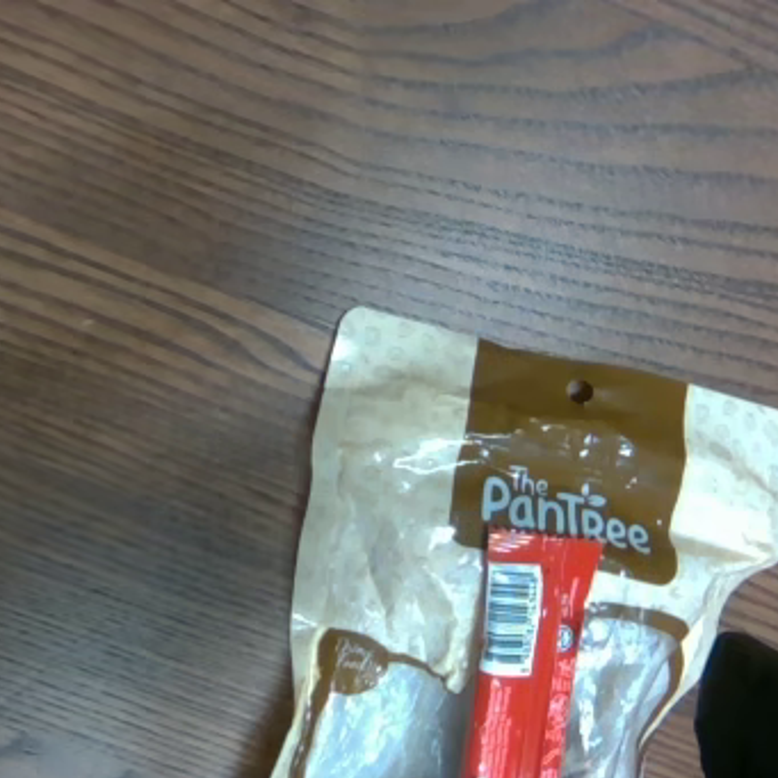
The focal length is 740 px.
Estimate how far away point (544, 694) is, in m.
0.21
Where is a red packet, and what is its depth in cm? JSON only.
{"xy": [537, 566], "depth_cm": 21.3}
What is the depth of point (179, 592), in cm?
24.3
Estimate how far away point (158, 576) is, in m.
0.24
